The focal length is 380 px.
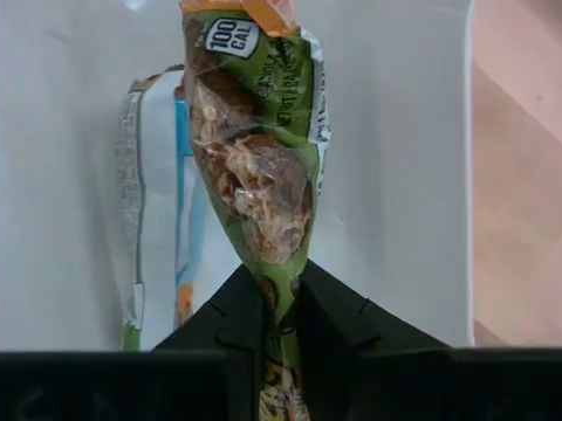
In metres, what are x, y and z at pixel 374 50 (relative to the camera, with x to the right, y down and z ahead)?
(0.038, -0.066, 0.161)

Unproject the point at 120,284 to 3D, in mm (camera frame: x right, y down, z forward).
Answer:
(-70, 32, 160)

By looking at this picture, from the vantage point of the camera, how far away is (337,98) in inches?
6.43

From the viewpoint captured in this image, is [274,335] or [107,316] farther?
[107,316]

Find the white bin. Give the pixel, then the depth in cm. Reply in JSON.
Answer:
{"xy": [4, 152], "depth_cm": 14.9}

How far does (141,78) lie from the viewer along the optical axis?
149 mm

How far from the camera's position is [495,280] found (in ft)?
0.634

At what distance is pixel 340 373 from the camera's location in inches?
2.59

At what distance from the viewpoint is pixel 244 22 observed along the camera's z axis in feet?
0.262

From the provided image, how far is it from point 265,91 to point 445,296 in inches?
5.79

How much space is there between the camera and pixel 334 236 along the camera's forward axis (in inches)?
6.83

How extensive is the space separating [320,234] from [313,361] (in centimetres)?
9.6

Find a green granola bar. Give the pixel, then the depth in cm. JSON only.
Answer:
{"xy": [255, 152], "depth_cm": 7.9}

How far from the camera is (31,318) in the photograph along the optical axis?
16.0 centimetres

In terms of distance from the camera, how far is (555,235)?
0.193 metres

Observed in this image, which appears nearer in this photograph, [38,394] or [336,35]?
[38,394]

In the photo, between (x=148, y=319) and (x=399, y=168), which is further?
(x=399, y=168)

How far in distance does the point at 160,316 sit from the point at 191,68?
0.305ft

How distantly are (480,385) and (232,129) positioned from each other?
62mm
